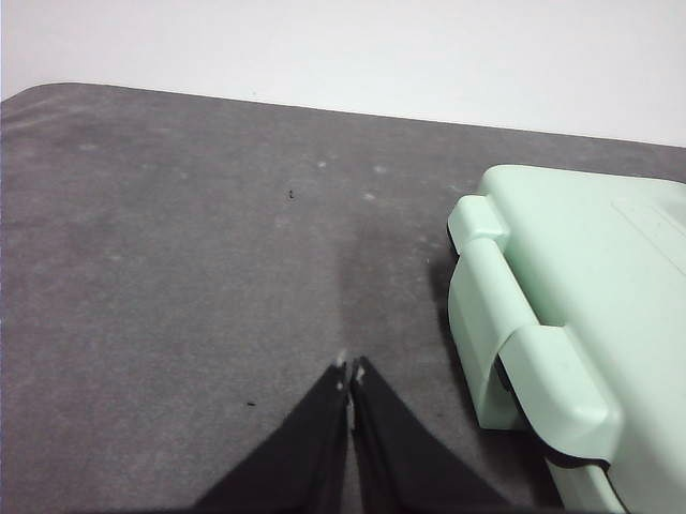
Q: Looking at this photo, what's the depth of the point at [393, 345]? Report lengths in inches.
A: Looks like 11.8 in.
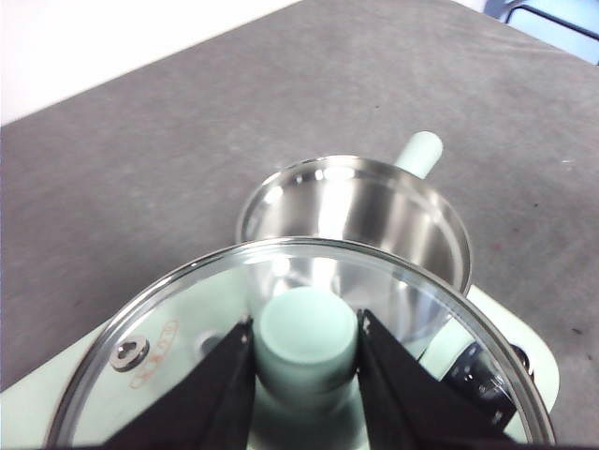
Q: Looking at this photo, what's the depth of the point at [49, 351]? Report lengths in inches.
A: Looks like 14.3 in.
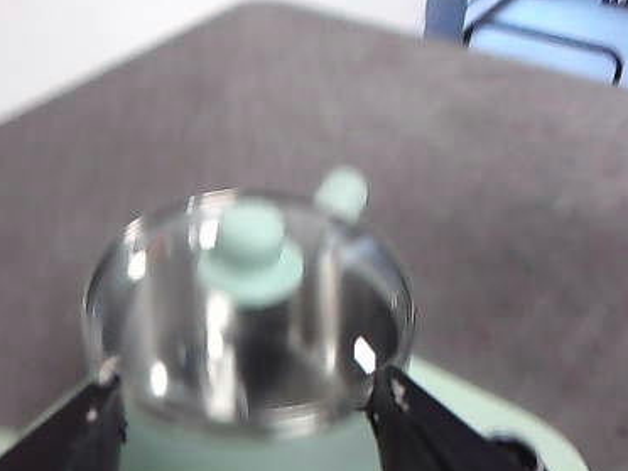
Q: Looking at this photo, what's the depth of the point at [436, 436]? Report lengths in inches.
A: Looks like 3.9 in.
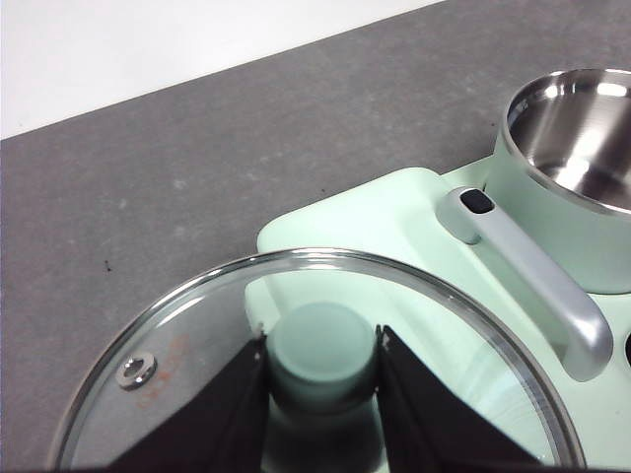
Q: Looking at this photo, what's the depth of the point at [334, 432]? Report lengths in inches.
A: Looks like 4.3 in.
